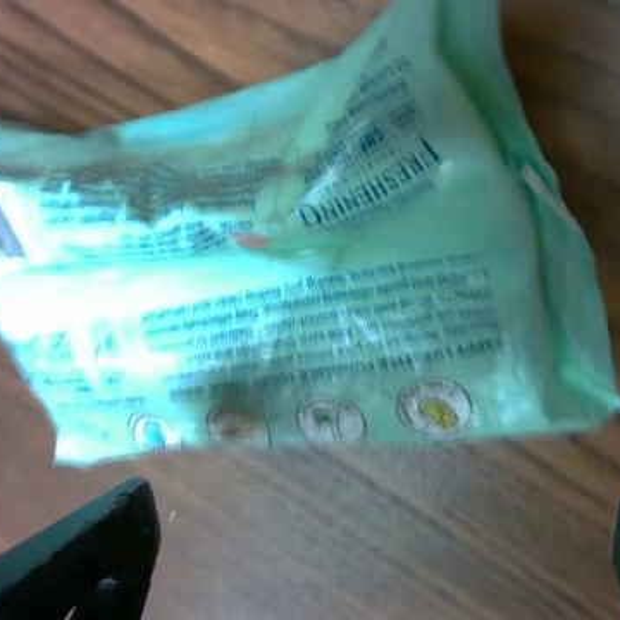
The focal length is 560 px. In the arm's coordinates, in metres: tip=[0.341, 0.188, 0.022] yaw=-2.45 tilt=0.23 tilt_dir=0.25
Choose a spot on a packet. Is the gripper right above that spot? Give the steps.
Packet: at (278, 266)
Where the gripper would land: (411, 424)
Offset right in the image ≈ -0.017 m
Offset up in the image ≈ 0.040 m
Image right, in the arm's axes = (cos(yaw), sin(yaw)) = (cos(-2.45), sin(-2.45)) = (-0.770, -0.638)
Image up, in the arm's axes = (-sin(yaw), cos(yaw)) = (0.638, -0.770)
Move = offset right × image right + offset up × image up = -0.017 × (-0.770, -0.638) + 0.040 × (0.638, -0.770) = (0.039, -0.020) m
New position = tip + move = (0.341, 0.188) + (0.039, -0.020) = (0.380, 0.168) m
Distance to move = √(0.039² + (-0.020)²) = 0.044 m
Lined up (within 0.02 m)? 0.044 ≥ 0.02, so no
